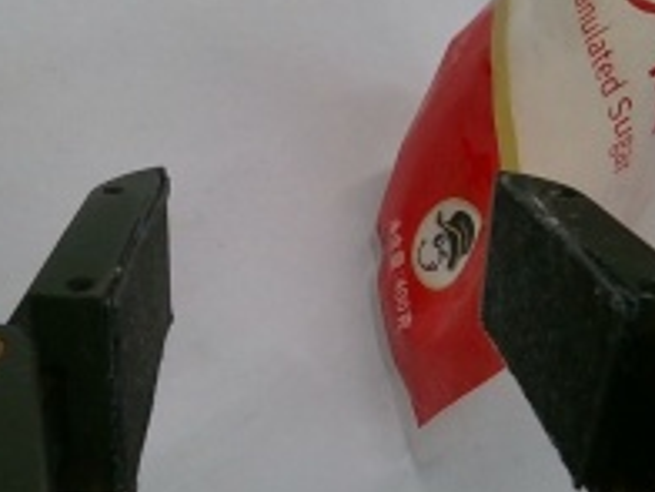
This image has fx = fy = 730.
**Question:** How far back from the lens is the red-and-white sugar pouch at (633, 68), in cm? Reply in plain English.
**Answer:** In camera coordinates, the red-and-white sugar pouch at (633, 68) has a depth of 15.4 cm.

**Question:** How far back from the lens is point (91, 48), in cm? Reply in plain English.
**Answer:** In camera coordinates, point (91, 48) has a depth of 22.0 cm.

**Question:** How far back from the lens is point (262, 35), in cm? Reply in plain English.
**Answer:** In camera coordinates, point (262, 35) has a depth of 24.8 cm.

